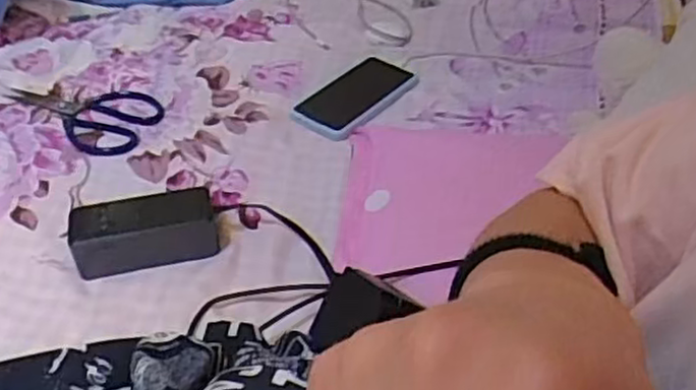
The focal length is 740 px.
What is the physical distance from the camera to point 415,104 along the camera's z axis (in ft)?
2.903

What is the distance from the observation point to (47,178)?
77.3 centimetres

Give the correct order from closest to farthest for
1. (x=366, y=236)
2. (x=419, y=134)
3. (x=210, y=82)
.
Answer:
(x=366, y=236) < (x=419, y=134) < (x=210, y=82)

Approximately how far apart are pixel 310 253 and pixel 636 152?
1.257 feet

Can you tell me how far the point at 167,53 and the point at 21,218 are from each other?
1.039ft

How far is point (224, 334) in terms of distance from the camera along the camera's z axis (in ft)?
1.917

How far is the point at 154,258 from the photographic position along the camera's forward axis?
0.691 m

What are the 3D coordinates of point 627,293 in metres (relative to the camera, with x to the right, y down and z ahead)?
(0.141, 0.050, 0.372)

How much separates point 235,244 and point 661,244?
1.447 feet

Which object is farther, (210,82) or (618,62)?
(210,82)

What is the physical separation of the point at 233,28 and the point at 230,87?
15.3 cm

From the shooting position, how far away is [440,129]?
2.743 feet

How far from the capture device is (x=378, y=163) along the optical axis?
0.773 m

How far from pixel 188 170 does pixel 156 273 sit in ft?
0.458

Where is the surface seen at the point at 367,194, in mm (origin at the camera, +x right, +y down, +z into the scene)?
(20, -1, 732)

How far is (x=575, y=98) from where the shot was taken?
2.986 ft

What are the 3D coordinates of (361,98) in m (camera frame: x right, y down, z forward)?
(0.016, -0.116, 0.883)

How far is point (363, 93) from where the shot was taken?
2.924 ft

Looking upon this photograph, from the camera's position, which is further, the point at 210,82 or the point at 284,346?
the point at 210,82

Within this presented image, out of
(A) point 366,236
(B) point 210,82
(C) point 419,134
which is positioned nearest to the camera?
(A) point 366,236

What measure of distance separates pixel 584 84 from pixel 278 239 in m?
0.457

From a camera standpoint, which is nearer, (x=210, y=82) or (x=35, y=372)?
(x=35, y=372)

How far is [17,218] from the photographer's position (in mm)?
723
